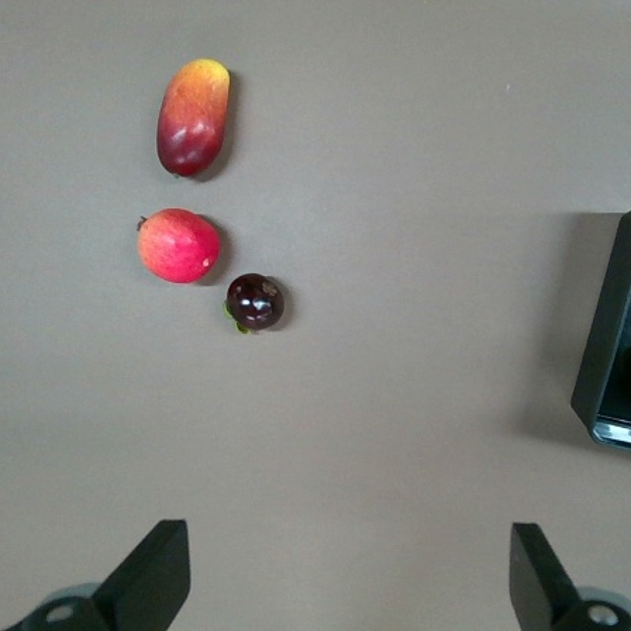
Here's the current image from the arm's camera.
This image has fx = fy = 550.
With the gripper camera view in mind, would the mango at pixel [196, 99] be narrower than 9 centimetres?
Yes
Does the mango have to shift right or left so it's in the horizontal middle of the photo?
Right
